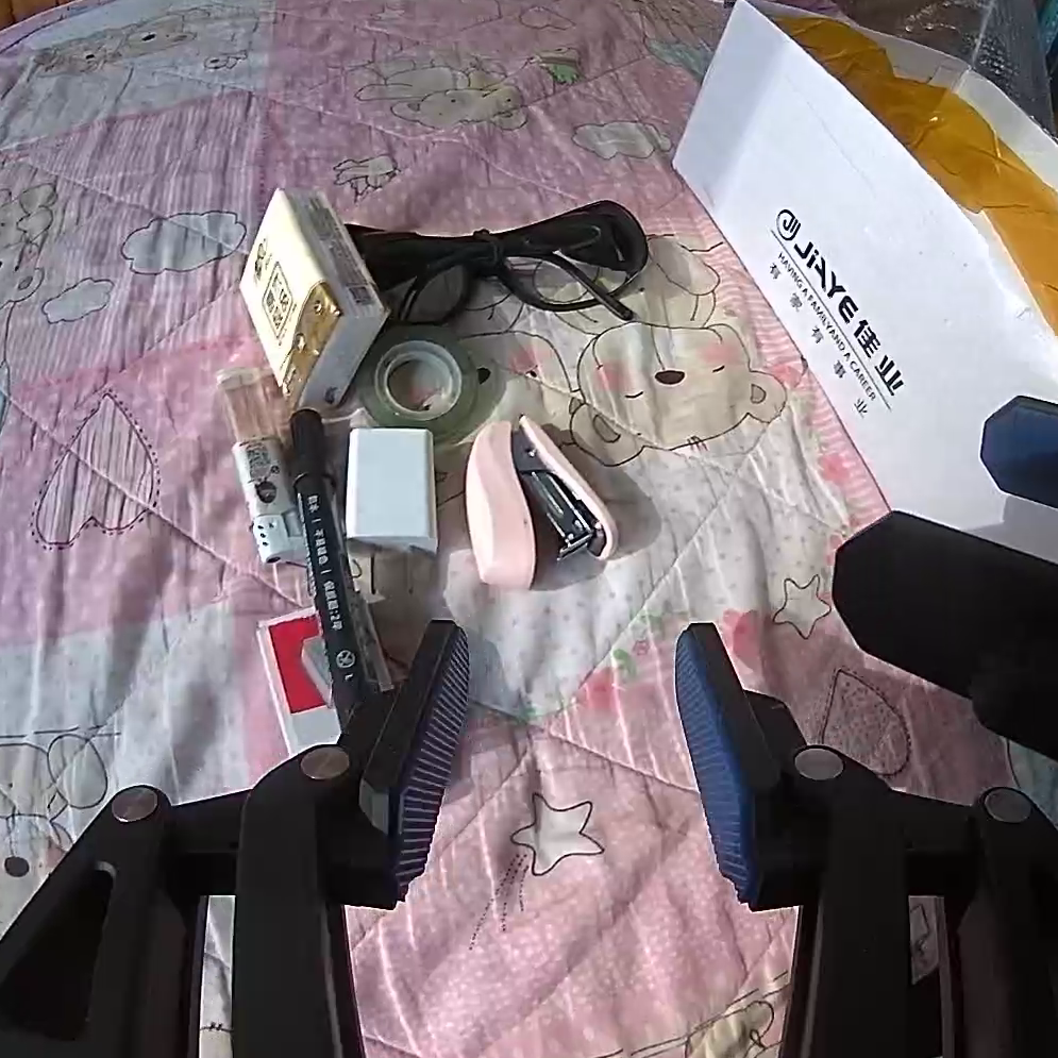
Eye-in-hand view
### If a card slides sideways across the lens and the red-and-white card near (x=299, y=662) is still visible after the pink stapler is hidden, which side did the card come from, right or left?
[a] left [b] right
[b]

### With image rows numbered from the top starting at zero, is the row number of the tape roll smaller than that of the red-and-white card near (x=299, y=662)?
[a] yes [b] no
[a]

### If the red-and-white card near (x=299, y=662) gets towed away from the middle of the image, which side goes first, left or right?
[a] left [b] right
[a]

